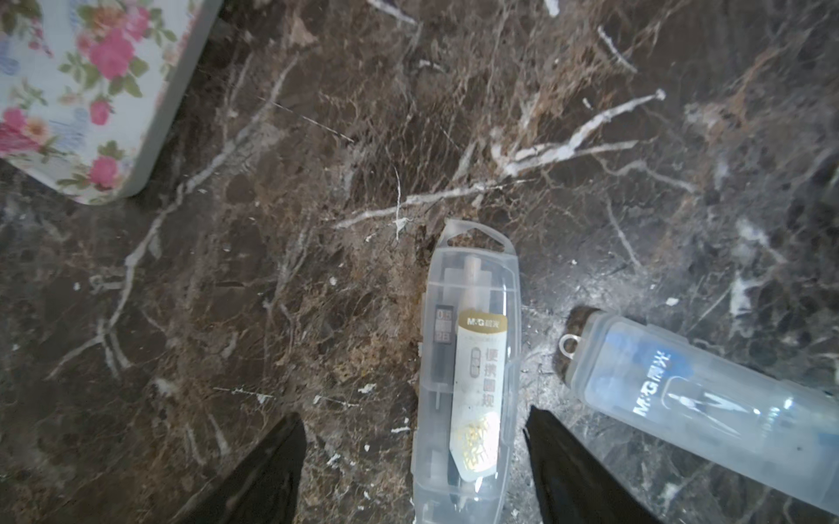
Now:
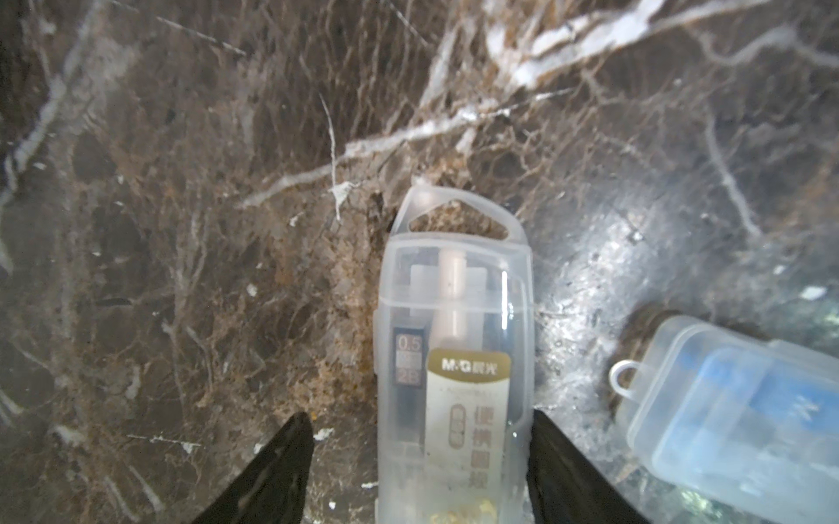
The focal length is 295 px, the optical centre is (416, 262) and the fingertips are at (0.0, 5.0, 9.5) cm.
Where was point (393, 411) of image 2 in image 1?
[431, 359]
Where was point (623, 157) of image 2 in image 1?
[564, 217]
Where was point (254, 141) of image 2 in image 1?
[350, 189]
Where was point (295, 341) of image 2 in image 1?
[357, 317]
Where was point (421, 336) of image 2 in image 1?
[452, 310]
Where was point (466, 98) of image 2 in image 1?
[479, 178]
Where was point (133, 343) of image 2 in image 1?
[237, 314]
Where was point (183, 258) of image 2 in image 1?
[289, 257]
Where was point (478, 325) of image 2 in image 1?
[487, 298]
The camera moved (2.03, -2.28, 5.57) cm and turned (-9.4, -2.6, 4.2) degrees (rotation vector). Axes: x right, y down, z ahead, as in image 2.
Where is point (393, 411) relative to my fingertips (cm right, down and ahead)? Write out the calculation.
In image 1: (431, 359)
Lens distortion: small
Corrected for the turn = (431, 359) rotated by (9.4, 2.6, -4.2) degrees = (449, 306)
Parallax in y = 306 - 411 = -105 px
Pixels from centre = 306 - 262 = 44 px
Depth = (focal length * move down - pixels from centre * move ahead) / parallax = (295 * (-2.28) - 44 * 5.57) / (-105) = (-672.6 - 245.08) / (-105) = -917.68 / (-105) = 8.7 cm
Right of the camera ~ -0.7 cm
Down from the camera ~ 4.1 cm
From the fingertips = (right, down, depth) - fingertips = (-0.7, 4.1, 8.7) - (0.0, 5.0, 9.5) = (-0.7, -0.9, -0.8) cm
Would the fingertips close on that exact spot? maybe
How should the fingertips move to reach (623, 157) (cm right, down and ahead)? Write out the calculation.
In image 1: (564, 217)
Lens distortion: small
Corrected for the turn = (564, 217) rotated by (9.4, 2.6, -4.2) degrees = (582, 152)
Parallax in x = 582 - 623 = -41 px
Pixels from centre = 582 - 416 = 166 px
Depth = (focal length * move right - pixels from centre * move ahead) / parallax = (295 * 2.03 - 166 * 5.57) / (-41) = (598.85 - 924.62) / (-41) = -325.77 / (-41) = 7.9 cm
Right of the camera = (x - centre x) * depth / focal length = (623 - 416) * 7.9 / 295 = 5.5 cm
Down from the camera = (y - centre y) * depth / focal length = (157 - 262) * 7.9 / 295 = -2.8 cm
From the fingertips = (right, down, depth) - fingertips = (5.5, -2.8, 7.9) - (0.0, 5.0, 9.5) = (5.5, -7.8, -1.6) cm
Would the fingertips close on that exact spot? no
